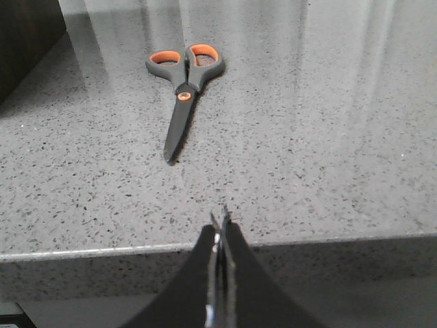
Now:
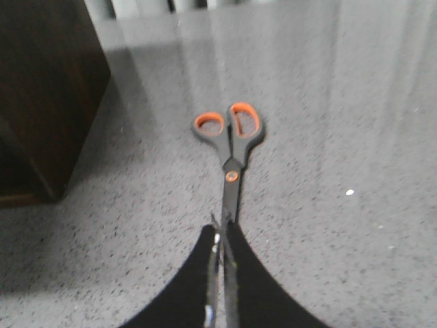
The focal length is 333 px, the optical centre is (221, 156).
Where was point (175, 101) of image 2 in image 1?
[132, 48]
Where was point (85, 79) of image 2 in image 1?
[30, 14]
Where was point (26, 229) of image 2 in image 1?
out of view
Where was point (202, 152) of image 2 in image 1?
[155, 84]
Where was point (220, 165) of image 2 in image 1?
[173, 92]
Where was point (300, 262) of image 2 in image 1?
[254, 165]
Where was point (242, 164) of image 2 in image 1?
[196, 88]
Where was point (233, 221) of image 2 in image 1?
[182, 133]
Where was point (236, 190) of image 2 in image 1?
[188, 108]
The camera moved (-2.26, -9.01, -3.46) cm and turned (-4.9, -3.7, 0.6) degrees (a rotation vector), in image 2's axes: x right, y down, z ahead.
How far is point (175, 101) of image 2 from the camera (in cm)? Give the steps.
Match in image 1: (132, 48)
Lens distortion: small
With the camera's turn undone = (132, 48) rotated by (4.9, 3.7, -0.6) degrees = (151, 18)
Disparity in y = 18 - 101 = -83 px
Pixels from centre = 18 - 156 = -138 px
Depth = (focal length × move down - pixels from centre × move ahead) / disparity = (333 × (-9.01) - (-138) × (-3.46)) / (-83) = (-3000.33 - 477.48) / (-83) = -3477.81 / (-83) = 41.9 cm
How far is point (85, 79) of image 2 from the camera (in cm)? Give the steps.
Match in image 1: (30, 14)
Lens distortion: small
With the camera's turn undone = (30, 14) rotated by (4.9, 3.7, -0.6) degrees = (49, -13)
Disparity in y = -13 - 79 = -92 px
Pixels from centre = -13 - 156 = -169 px
Depth = (focal length × move down - pixels from centre × move ahead) / disparity = (333 × (-9.01) - (-169) × (-3.46)) / (-92) = (-3000.33 - 584.74) / (-92) = -3585.07 / (-92) = 39.0 cm
